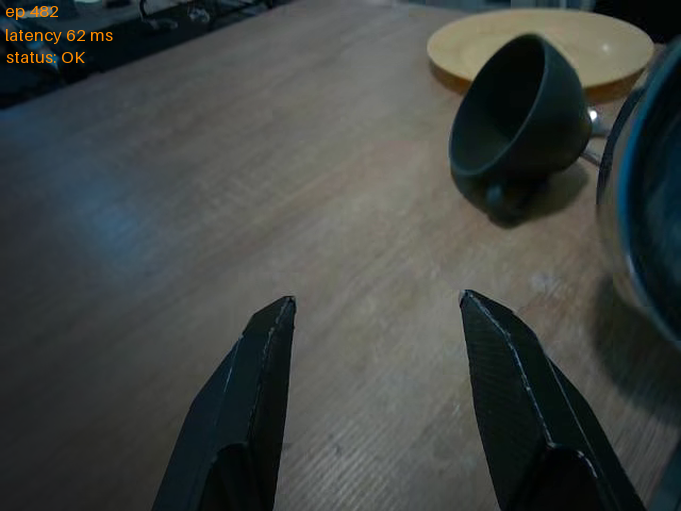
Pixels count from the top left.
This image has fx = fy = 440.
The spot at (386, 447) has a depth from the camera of 19.2 centimeters.
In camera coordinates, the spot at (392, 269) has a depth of 25.8 centimeters.
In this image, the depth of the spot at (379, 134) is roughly 35.9 centimeters.
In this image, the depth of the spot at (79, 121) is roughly 41.6 centimeters.
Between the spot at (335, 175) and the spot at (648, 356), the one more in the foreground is the spot at (648, 356).
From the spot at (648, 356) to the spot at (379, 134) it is 24.4 centimeters.
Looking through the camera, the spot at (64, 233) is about 30.4 centimeters away.
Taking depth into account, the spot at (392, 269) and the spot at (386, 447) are 10.2 centimeters apart.
